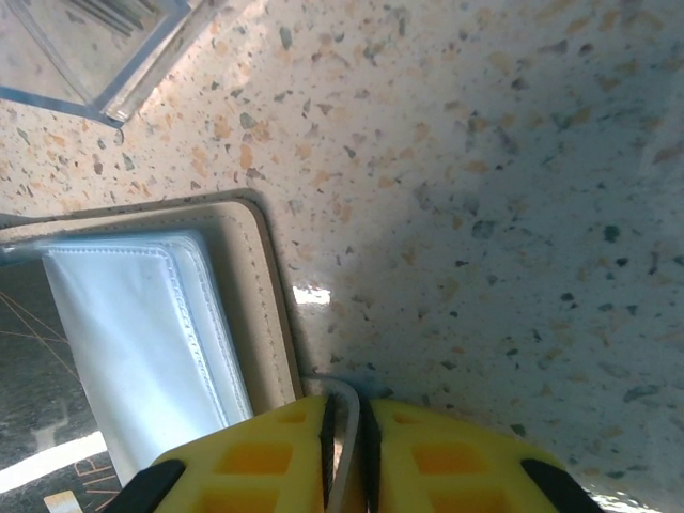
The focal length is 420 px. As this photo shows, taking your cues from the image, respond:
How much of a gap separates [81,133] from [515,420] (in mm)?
109

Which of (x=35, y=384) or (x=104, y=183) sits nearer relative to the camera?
(x=104, y=183)

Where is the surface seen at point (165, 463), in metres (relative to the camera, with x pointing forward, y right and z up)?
(0.063, -0.027, -0.031)

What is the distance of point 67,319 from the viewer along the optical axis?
0.110m

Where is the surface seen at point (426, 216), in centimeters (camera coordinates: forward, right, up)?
(7.0, 1.4, 0.7)

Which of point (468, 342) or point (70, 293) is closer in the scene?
point (468, 342)

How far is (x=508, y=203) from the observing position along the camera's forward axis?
64 millimetres

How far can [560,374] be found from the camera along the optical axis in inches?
2.80

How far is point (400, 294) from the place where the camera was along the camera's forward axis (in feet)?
0.253

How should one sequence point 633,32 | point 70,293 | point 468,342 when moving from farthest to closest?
point 70,293, point 468,342, point 633,32

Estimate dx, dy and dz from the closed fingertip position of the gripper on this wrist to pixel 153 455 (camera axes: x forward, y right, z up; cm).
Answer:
(2.4, -5.5, -2.1)

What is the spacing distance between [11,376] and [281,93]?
11.8 centimetres

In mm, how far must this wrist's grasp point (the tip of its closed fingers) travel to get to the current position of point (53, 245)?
83

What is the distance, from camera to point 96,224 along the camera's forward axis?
10.0cm

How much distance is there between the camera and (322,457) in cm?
6.9

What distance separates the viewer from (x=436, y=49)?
0.060 metres

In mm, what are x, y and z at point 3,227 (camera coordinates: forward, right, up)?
(117, -96, 10)

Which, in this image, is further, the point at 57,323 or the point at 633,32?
the point at 57,323

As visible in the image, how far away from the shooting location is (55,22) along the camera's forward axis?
0.083 metres

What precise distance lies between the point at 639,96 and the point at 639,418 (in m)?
0.051

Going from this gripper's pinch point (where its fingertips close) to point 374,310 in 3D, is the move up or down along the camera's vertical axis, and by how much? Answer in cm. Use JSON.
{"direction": "up", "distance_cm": 2.5}

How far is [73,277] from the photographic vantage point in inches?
4.03

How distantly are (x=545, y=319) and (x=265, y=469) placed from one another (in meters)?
0.053

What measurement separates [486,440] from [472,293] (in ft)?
0.080

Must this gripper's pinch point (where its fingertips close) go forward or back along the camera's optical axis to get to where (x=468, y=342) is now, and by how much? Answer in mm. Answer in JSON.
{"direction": "back", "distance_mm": 18}

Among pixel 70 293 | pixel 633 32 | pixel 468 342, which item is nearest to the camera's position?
pixel 633 32

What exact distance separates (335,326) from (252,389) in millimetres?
26
